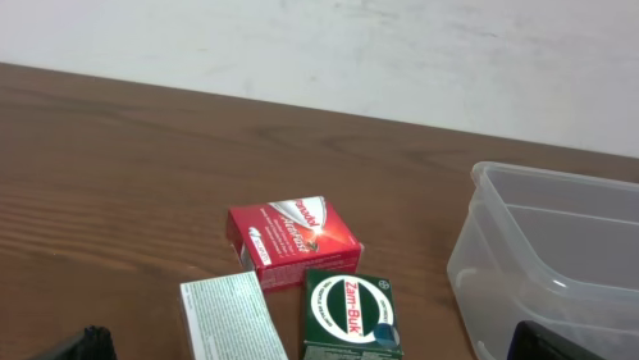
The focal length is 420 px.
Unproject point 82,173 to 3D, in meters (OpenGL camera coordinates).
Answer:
(-0.225, 0.006, -0.386)

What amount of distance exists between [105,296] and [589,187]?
1.209 ft

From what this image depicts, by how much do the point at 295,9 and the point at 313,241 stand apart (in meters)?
0.34

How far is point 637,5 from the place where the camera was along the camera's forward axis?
22.02 inches

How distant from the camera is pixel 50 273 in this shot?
28.3 centimetres

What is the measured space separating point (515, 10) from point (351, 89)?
23.1cm

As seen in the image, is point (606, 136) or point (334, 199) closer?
point (334, 199)

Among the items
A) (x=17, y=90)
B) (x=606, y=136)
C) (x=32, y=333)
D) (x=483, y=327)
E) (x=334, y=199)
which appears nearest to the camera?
(x=32, y=333)

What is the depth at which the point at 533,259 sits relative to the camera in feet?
0.77

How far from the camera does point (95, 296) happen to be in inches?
10.81

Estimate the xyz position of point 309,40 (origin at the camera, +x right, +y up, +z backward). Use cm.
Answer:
(-1.4, 18.4, -55.7)

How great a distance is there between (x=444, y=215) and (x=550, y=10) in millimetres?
327

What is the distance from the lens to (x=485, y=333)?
0.28 meters

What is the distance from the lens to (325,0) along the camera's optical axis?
532 mm

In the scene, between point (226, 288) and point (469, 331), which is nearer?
point (226, 288)

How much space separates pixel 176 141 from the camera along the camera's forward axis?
1.527ft

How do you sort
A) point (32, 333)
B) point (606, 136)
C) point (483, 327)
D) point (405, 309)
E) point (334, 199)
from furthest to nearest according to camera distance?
point (606, 136) → point (334, 199) → point (405, 309) → point (483, 327) → point (32, 333)

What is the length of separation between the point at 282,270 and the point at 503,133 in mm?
483

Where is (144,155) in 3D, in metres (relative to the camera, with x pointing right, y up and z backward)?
(-0.184, 0.025, -0.431)

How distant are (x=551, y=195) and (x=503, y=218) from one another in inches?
3.49

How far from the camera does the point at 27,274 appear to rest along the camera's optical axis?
0.912 feet

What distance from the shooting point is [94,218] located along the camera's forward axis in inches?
13.28

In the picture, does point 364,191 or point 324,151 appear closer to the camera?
point 364,191
